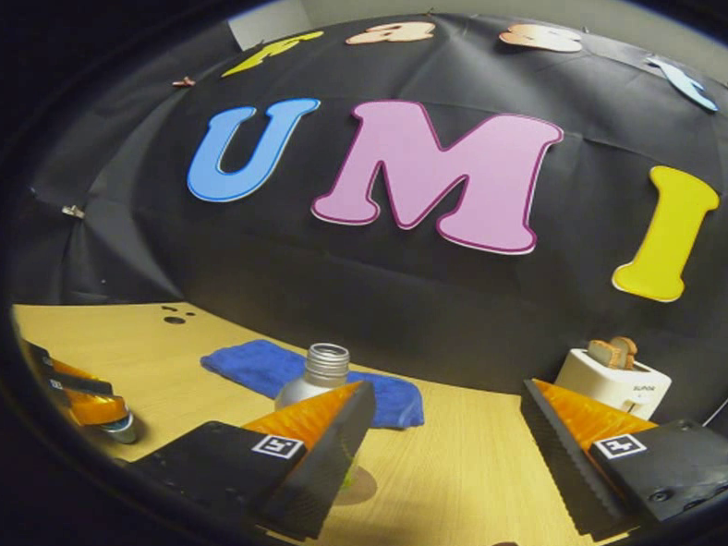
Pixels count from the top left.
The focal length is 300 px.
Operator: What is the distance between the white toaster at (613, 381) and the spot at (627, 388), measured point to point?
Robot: 2.5 cm
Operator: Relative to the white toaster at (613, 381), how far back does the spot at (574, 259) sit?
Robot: 14.5 cm
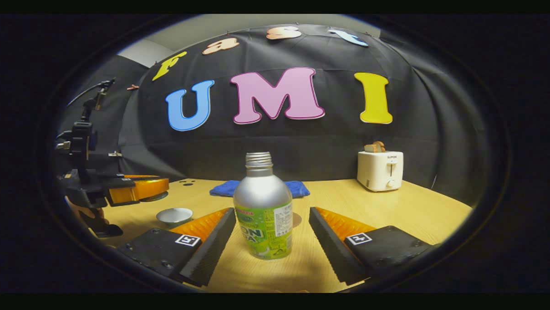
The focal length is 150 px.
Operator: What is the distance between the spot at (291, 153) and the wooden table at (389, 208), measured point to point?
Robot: 45.2 cm
